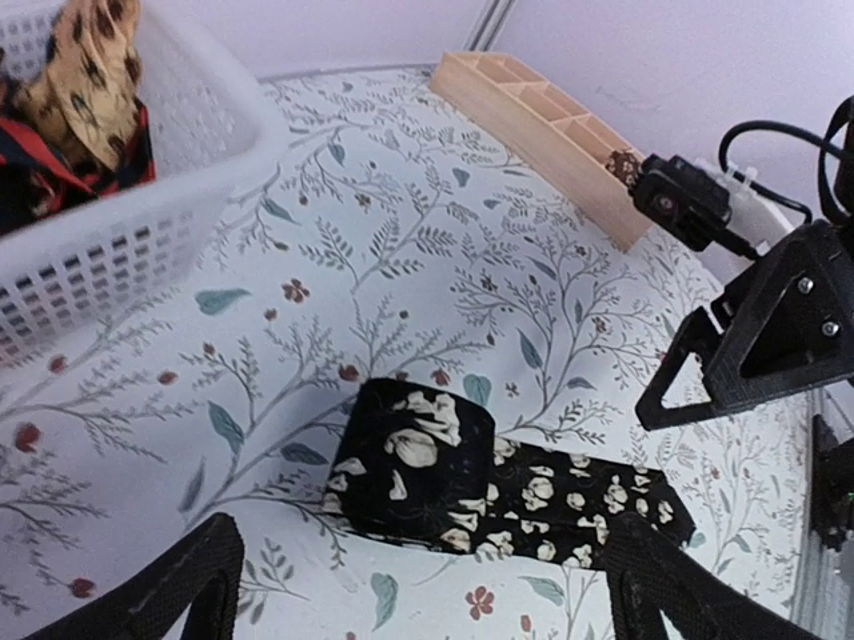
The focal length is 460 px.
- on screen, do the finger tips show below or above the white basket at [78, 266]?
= below
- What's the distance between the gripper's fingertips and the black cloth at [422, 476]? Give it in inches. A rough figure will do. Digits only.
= 3
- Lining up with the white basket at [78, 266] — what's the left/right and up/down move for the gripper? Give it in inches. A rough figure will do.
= left: 5, up: 2
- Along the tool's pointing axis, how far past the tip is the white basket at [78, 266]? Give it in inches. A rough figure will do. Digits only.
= 3
